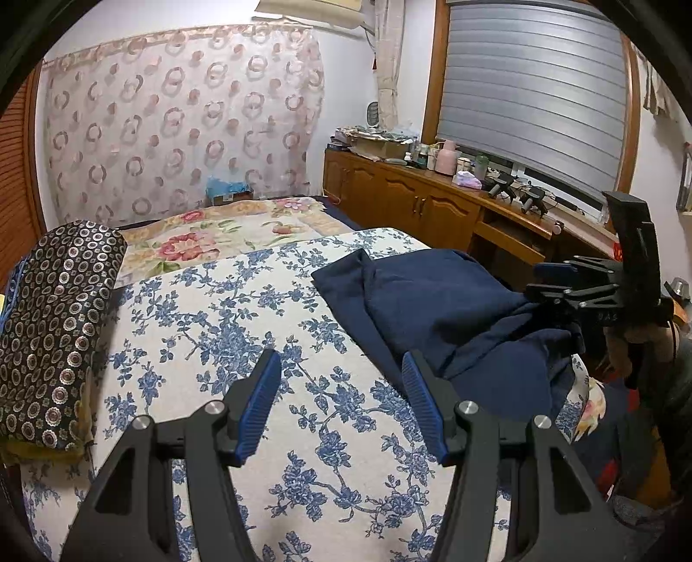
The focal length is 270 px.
### What's the z-distance of point <178, 337> from the camera? Measure in millimeters.
235

### What's the z-distance of point <354, 479> from the camera? Measure in millimeters.
150

### What's the z-distance of point <271, 171> from the camera? Measure in millimeters.
1886

